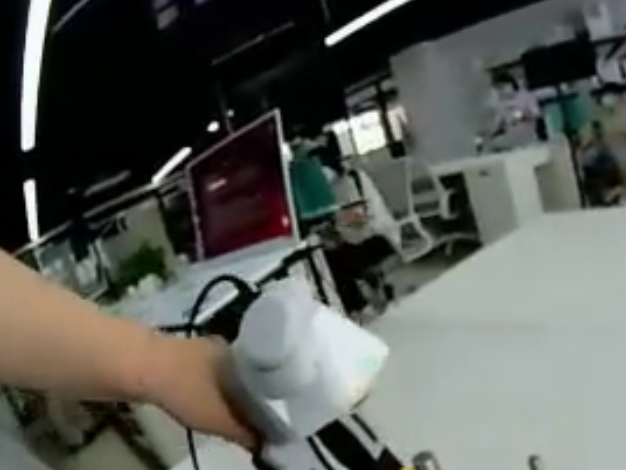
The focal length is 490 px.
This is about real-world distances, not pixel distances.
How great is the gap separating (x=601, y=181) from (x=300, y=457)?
5.23 m

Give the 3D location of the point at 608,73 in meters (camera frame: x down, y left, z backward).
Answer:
(-2.355, -3.612, -5.495)

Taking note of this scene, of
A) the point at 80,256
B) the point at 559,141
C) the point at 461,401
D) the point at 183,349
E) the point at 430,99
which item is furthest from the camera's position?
the point at 430,99

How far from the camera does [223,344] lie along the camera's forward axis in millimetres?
301

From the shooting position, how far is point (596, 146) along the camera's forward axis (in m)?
4.60

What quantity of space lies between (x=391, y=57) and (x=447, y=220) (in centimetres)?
309.7

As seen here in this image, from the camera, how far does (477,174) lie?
424.9cm

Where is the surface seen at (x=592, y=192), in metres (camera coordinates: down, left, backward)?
(-0.532, -2.736, -4.434)

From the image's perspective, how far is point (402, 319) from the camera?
0.86 metres

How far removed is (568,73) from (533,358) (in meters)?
4.39

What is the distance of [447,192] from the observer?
4839 millimetres

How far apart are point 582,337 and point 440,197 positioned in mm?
4490

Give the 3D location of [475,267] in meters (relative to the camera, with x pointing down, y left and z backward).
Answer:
(0.067, -0.346, -1.020)

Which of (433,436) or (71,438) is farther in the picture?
(71,438)

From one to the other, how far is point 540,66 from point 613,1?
91.65 inches

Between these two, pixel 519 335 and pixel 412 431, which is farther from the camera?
pixel 519 335

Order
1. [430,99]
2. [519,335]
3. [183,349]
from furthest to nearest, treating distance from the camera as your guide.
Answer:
[430,99]
[519,335]
[183,349]

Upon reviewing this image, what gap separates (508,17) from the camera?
600.4 cm

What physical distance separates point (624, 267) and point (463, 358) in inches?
13.91

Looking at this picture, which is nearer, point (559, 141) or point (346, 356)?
point (346, 356)

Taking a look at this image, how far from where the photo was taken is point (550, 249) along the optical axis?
957mm

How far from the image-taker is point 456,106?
6.54 m

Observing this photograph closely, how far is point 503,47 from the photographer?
611.9 cm
